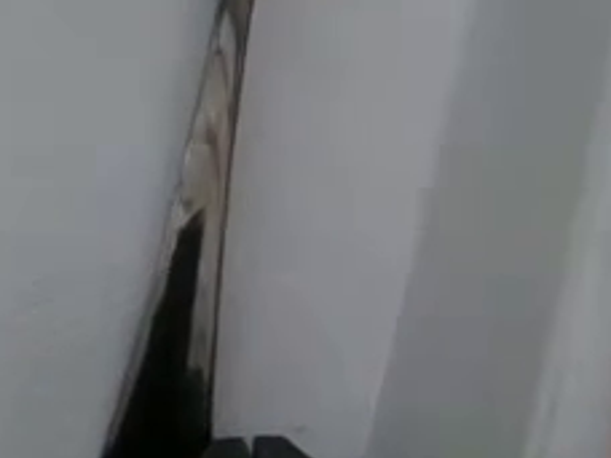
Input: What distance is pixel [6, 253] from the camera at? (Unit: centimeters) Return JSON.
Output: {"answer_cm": 9.8}
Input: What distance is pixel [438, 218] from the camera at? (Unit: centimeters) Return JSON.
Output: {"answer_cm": 11.0}
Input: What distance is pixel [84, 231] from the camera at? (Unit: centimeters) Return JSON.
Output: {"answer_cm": 10.1}
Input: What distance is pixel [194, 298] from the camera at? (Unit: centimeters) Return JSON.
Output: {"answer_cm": 10.2}
